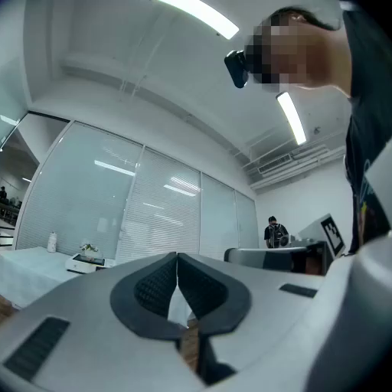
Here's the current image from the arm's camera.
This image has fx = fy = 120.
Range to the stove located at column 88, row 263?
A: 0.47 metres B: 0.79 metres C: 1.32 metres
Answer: A: 0.47 metres
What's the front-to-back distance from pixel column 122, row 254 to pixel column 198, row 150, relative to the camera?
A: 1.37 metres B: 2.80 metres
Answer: A: 1.37 metres
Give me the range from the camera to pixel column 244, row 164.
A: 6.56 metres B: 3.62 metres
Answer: B: 3.62 metres
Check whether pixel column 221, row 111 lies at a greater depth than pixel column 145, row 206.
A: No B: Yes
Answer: B: Yes
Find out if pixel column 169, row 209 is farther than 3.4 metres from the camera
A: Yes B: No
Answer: B: No
